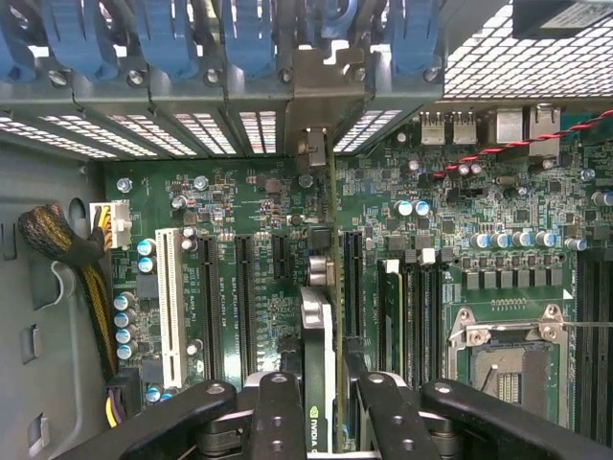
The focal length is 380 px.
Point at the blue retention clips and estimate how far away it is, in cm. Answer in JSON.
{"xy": [162, 39], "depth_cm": 8.8}
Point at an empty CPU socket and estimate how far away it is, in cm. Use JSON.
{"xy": [502, 349], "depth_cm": 22.6}
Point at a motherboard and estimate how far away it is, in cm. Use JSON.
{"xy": [450, 240], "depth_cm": 22.2}
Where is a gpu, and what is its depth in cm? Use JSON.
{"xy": [320, 374], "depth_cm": 13.9}
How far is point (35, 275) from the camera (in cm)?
15.7
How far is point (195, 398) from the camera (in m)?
0.09
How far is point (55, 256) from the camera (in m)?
0.14
